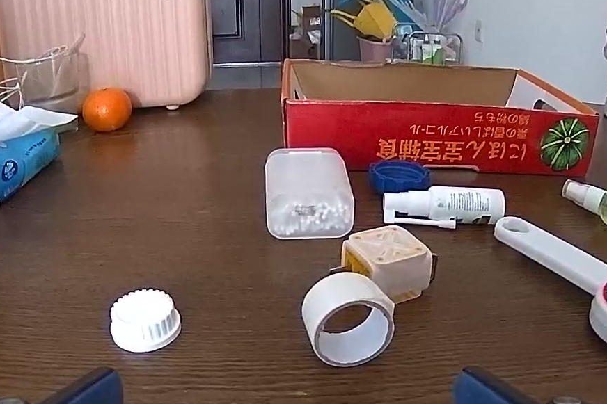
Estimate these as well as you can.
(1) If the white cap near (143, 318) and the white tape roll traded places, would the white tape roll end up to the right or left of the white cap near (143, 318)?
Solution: Left
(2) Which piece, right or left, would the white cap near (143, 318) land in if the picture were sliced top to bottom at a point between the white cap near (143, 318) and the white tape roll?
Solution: Left
